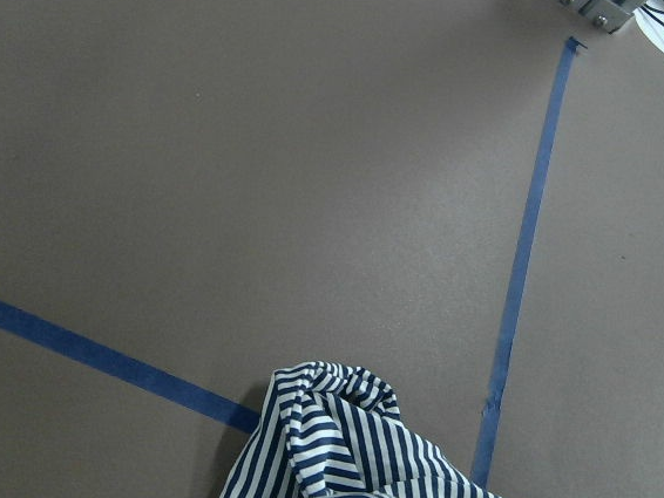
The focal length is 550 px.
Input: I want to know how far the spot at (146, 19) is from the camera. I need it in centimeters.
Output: About 30.1 centimeters
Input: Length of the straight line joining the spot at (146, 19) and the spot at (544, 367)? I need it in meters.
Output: About 0.293 meters
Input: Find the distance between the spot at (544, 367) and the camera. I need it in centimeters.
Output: About 30.2 centimeters
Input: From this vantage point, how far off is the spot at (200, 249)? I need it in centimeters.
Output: About 26.5 centimeters
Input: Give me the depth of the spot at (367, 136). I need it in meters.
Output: About 0.319 meters
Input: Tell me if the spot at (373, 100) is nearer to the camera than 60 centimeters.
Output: Yes
